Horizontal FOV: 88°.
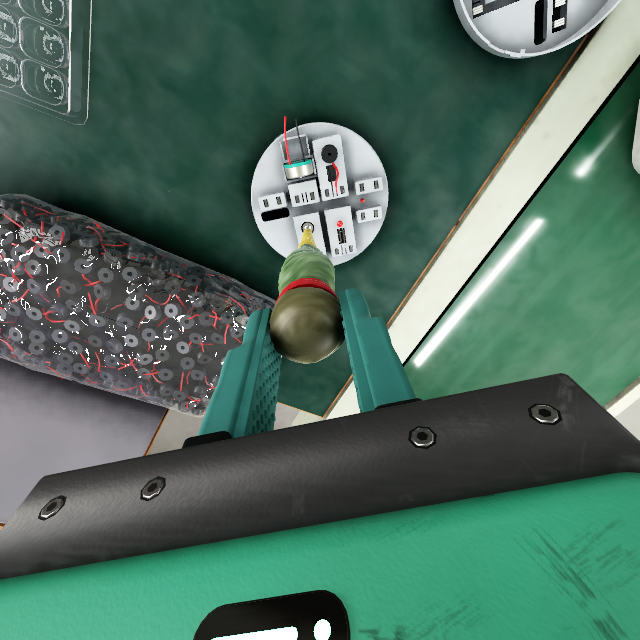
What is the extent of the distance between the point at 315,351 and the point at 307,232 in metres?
0.17

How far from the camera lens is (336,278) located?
0.36 metres

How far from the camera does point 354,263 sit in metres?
0.36

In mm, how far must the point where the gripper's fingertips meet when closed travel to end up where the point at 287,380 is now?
294

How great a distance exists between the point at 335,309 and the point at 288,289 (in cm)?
2.4

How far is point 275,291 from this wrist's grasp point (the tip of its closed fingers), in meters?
0.22

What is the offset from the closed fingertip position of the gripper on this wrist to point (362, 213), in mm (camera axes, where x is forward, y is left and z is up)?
(152, -45, 98)

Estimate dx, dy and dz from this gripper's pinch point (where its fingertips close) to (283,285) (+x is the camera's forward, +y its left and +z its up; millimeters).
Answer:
(14, 14, 17)

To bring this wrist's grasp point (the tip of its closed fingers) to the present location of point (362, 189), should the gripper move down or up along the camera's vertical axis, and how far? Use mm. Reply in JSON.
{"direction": "up", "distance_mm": 116}

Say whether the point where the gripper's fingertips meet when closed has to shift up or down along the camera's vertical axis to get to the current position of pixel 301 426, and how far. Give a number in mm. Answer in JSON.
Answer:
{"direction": "down", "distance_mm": 22}

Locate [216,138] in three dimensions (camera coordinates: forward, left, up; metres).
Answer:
(0.293, 0.093, 0.162)

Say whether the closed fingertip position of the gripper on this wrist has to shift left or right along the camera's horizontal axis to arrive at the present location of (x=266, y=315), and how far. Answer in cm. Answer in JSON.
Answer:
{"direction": "left", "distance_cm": 1.8}

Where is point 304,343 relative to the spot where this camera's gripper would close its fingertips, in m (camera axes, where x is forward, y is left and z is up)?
(-0.023, 0.001, -0.010)

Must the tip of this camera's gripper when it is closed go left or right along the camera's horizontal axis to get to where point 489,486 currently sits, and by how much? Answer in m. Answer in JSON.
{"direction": "right", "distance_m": 0.030}

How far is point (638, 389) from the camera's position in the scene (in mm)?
458

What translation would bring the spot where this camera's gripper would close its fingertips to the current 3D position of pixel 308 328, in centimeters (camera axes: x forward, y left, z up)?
(-2.7, -0.1, -0.4)

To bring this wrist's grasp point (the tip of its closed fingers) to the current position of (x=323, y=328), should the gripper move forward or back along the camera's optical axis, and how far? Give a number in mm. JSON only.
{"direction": "back", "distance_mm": 25}

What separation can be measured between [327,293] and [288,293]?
16 mm

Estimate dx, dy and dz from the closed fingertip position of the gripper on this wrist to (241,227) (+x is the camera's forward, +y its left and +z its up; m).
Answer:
(0.180, 0.075, 0.093)

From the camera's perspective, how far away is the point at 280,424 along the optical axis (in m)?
1.52
